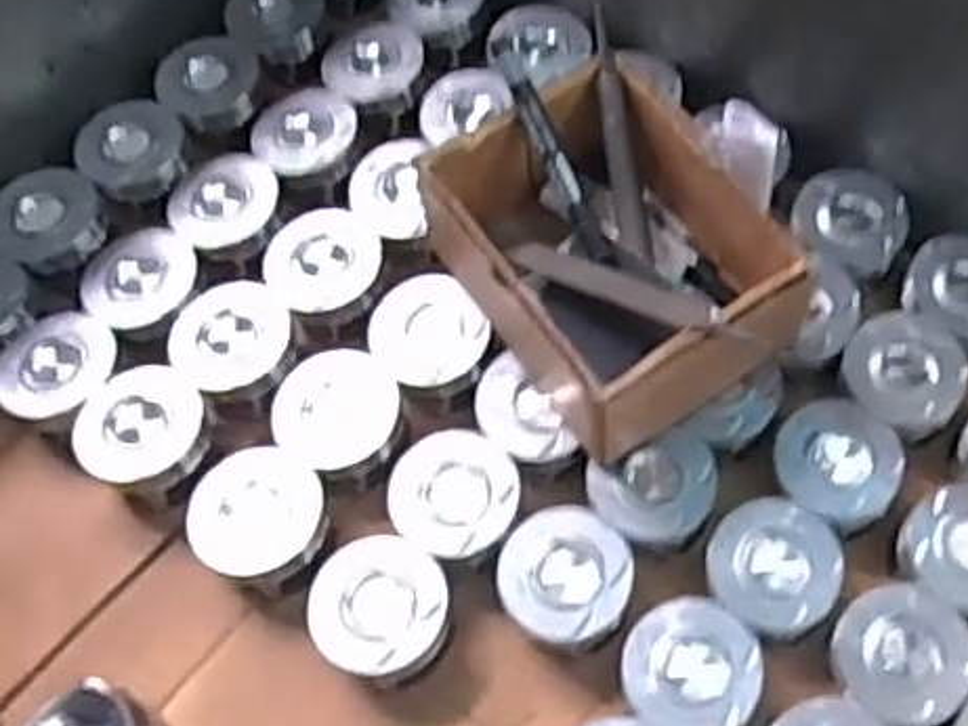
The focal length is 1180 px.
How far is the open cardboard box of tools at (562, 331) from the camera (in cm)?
71.4
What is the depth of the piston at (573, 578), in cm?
69.6
